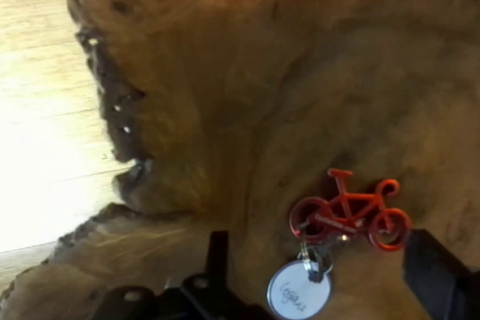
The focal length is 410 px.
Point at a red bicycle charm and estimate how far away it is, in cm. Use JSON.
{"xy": [316, 220], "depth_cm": 18.3}
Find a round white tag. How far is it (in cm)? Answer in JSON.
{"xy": [298, 296], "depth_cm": 19.6}
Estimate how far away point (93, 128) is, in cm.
93.2
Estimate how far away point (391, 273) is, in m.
0.20
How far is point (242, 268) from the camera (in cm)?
18.7
